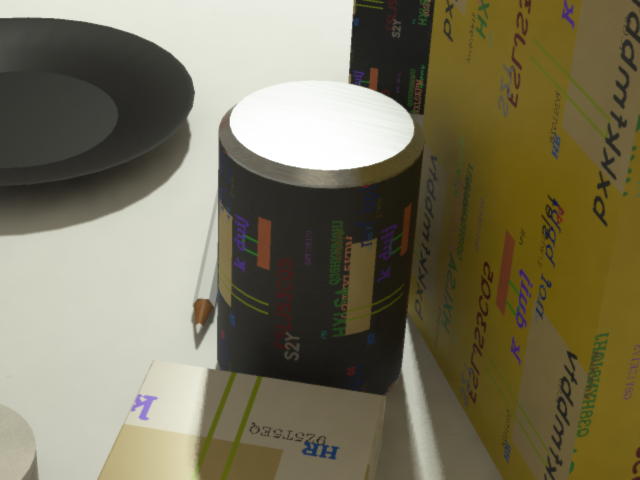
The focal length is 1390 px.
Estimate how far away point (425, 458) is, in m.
0.51
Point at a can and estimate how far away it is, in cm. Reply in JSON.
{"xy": [316, 234], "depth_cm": 47.9}
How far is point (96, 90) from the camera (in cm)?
73.7
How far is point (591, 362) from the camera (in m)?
0.42
